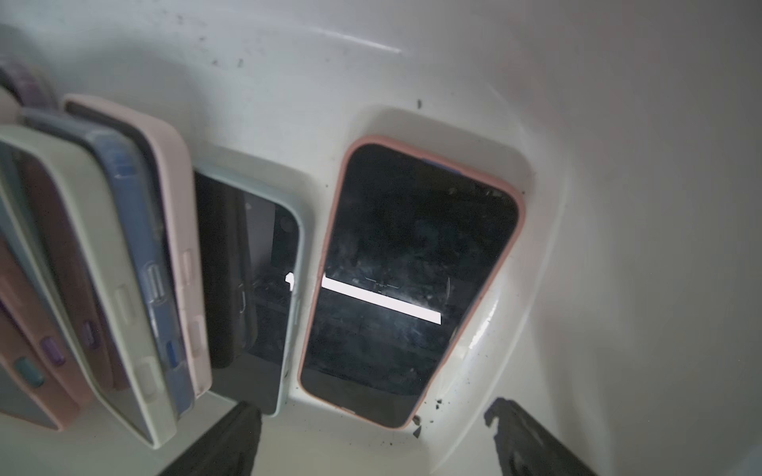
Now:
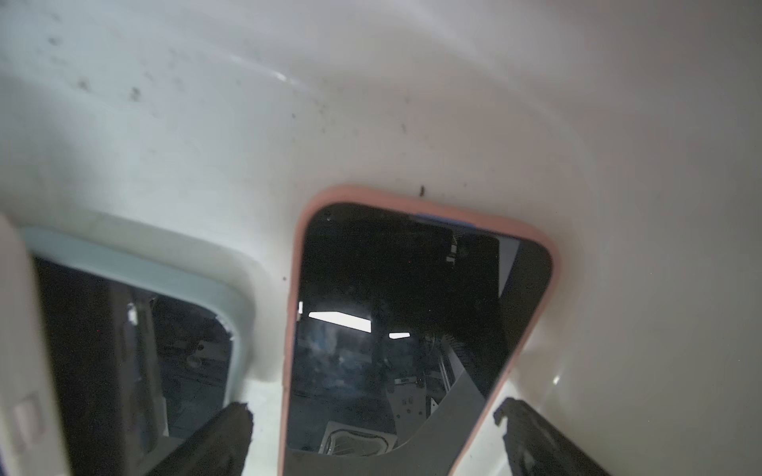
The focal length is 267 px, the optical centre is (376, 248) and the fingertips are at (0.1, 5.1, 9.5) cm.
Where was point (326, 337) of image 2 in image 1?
[351, 242]
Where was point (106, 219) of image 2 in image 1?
[224, 151]
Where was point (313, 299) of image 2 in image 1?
[347, 211]
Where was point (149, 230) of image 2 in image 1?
[248, 156]
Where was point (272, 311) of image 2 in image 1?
[319, 212]
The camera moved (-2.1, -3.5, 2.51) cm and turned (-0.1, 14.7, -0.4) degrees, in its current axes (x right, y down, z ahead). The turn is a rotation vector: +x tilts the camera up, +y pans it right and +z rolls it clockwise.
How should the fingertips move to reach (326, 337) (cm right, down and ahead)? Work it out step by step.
Same point in image 1: (351, 242)
Lens distortion: small
Without the rotation = (351, 242) rotated by (0.1, -14.7, 0.4) degrees = (279, 241)
Disparity in y = 241 − 337 = -96 px
Pixels from centre = 241 − 248 = -7 px
Depth = (focal length × move down − pixels from centre × move ahead) / disparity = (267 × (-3.5) − (-7) × 2.51) / (-96) = (-934.5 − (-17.57)) / (-96) = -916.93 / (-96) = 9.6 cm
Right of the camera ≈ -1.8 cm
Down from the camera ≈ 3.0 cm
From the fingertips = (right, down, depth) − fingertips = (-1.8, 3.0, 9.6) − (0.1, 5.1, 9.5) = (-1.9, -2.1, 0.1) cm
Between the fingers? no
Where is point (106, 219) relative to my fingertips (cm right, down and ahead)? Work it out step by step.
Same point in image 1: (224, 151)
Lens distortion: small, but non-square pixels can throw off triangulation
Depth ≈ 7.7 cm
Right of the camera = (x − centre x) × depth / focal length = (106 − 376) × 7.7 / 267 = -7.8 cm
Down from the camera = (y − centre y) × depth / focal length = (219 − 248) × 7.7 / 267 = -0.8 cm
From the fingertips = (right, down, depth) − fingertips = (-7.8, -0.8, 7.7) − (0.1, 5.1, 9.5) = (-7.9, -5.9, -1.8) cm
Between the fingers? no
